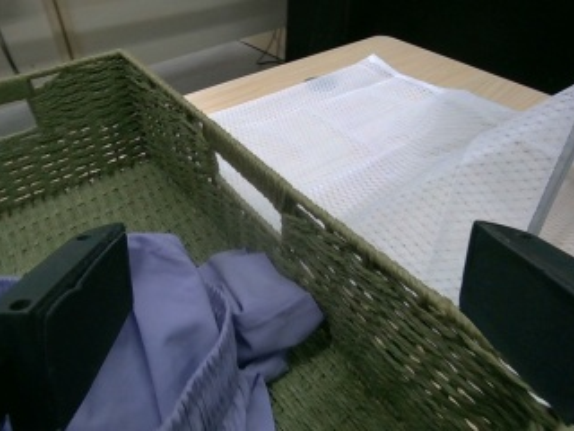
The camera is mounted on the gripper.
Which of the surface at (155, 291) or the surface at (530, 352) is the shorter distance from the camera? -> The surface at (530, 352)
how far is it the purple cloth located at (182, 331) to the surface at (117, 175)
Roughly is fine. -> 23 centimetres
